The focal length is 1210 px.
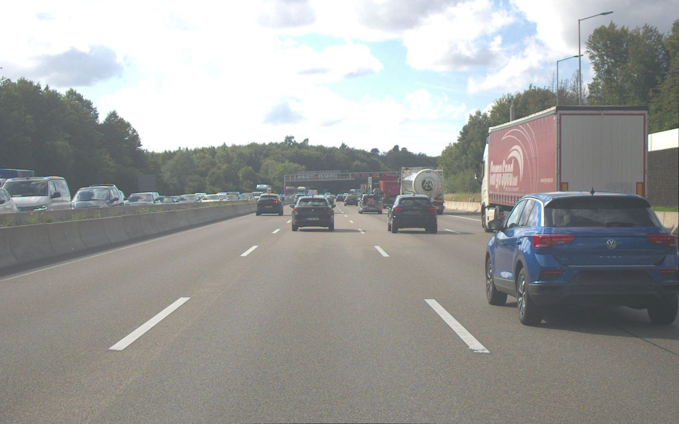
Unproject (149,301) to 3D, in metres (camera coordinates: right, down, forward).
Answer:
(-2.63, 1.31, 16.94)

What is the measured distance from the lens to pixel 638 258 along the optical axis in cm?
1205

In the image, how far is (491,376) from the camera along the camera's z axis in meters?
10.2

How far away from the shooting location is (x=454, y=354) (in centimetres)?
1147

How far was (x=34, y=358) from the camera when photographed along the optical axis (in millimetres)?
11087

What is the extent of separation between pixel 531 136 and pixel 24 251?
19925mm

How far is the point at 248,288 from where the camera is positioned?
19376 millimetres

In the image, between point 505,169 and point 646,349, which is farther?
point 505,169

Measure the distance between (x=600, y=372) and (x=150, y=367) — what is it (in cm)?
392

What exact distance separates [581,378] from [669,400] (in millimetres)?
1111

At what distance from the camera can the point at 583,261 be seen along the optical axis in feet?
39.8

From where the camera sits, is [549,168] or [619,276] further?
[549,168]

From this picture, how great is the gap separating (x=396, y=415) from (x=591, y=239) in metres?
4.39

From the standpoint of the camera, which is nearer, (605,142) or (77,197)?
(605,142)

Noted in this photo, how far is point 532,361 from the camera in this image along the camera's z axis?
1096 centimetres

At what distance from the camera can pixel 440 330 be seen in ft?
44.2

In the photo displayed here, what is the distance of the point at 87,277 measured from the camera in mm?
21481

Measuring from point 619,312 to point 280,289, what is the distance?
7.94 metres

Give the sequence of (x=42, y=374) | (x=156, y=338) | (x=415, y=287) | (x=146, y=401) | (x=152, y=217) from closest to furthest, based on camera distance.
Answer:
(x=146, y=401) < (x=42, y=374) < (x=156, y=338) < (x=415, y=287) < (x=152, y=217)

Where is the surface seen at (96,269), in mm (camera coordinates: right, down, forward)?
(-4754, 1207, 23918)

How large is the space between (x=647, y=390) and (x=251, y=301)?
840cm

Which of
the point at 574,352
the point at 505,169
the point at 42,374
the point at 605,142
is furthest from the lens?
the point at 505,169

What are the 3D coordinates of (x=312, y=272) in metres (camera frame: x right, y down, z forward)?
(-0.48, 1.24, 23.18)
